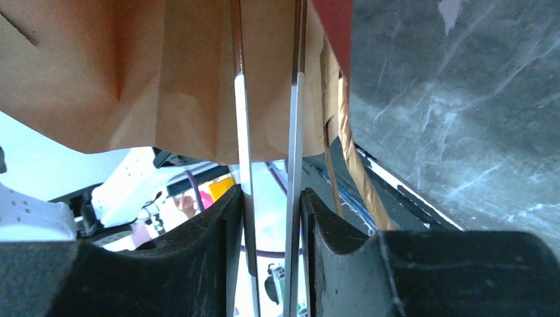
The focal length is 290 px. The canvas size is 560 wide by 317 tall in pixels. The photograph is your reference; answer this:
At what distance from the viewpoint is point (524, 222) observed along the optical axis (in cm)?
14.1

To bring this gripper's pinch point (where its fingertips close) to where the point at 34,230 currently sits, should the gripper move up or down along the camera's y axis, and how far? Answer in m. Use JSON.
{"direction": "down", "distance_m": 0.068}

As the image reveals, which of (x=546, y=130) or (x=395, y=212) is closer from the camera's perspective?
(x=546, y=130)

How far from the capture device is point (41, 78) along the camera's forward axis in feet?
0.492

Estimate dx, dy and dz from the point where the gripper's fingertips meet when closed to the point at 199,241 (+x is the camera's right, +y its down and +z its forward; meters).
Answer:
(-0.017, 0.003, -0.075)

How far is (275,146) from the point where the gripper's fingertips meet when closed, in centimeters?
6.1

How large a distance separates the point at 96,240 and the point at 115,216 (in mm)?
52

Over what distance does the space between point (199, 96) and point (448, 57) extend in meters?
0.146

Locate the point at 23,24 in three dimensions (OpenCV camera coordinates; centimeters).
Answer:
(-12.1, -6.1, 13.1)

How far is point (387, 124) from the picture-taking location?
202 millimetres

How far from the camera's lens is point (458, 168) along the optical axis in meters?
0.163

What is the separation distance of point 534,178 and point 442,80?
0.208ft

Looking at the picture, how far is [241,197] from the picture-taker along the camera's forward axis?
128 millimetres

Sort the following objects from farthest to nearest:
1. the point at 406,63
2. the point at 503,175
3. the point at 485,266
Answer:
the point at 406,63 → the point at 503,175 → the point at 485,266

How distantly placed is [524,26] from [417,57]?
0.172 ft

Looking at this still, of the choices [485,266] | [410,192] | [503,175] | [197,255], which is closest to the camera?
[485,266]

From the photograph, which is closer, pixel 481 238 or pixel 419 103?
pixel 481 238

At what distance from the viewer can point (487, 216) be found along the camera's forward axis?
6.19 inches

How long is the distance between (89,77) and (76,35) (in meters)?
0.023

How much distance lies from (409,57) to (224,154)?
137 mm

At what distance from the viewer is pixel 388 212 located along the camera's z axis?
9.32 inches

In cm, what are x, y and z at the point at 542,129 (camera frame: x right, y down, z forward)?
(10.9, -1.2, 12.0)

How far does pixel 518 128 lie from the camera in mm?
128

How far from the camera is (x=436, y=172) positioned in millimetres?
179

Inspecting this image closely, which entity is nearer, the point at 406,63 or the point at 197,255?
the point at 197,255

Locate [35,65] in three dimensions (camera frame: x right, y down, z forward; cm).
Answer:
(-12.7, -4.7, 14.4)

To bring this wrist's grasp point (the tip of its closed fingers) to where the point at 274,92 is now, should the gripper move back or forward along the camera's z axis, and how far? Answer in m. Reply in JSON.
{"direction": "forward", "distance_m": 0.038}
